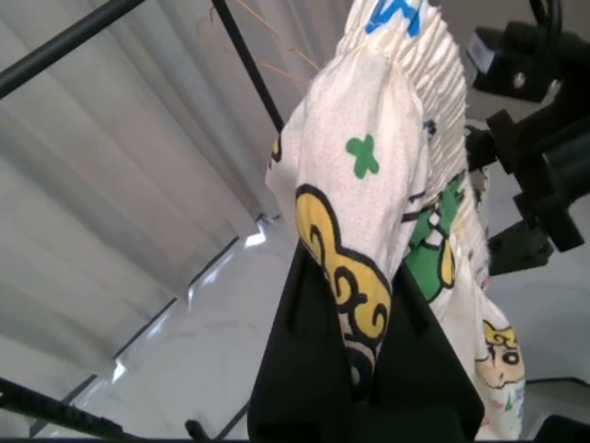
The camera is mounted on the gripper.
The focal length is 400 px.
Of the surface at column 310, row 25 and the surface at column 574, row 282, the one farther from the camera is the surface at column 310, row 25.
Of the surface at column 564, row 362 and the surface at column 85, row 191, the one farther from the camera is the surface at column 85, row 191.
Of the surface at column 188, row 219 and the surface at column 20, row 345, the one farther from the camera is the surface at column 188, row 219.
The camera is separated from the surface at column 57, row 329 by 1.45 metres.
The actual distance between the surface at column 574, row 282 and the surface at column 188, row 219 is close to 1.38 metres.
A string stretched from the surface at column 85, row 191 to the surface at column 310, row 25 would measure 1.03 metres.
